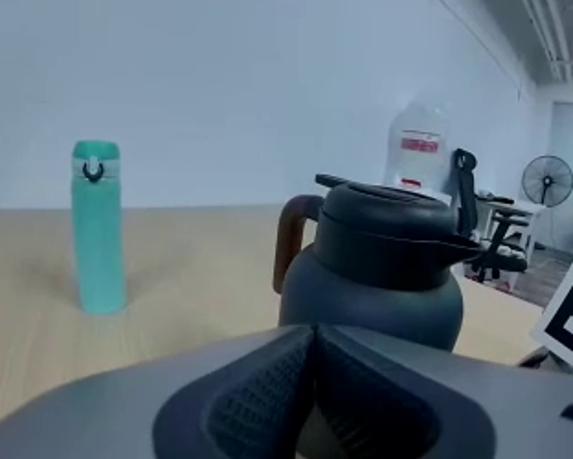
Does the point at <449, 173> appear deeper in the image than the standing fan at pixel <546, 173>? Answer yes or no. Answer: no
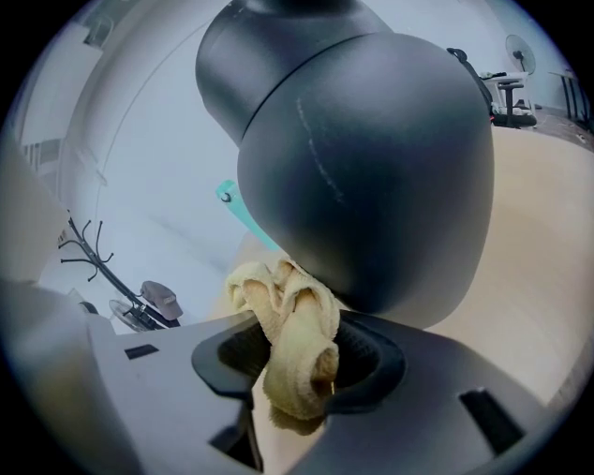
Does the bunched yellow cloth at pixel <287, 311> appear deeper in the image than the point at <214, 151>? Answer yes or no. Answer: no
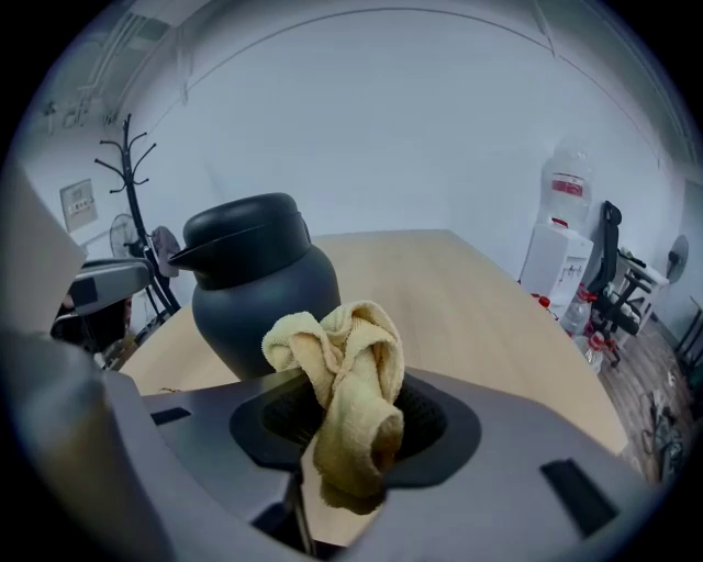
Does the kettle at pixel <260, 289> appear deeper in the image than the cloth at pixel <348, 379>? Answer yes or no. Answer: yes
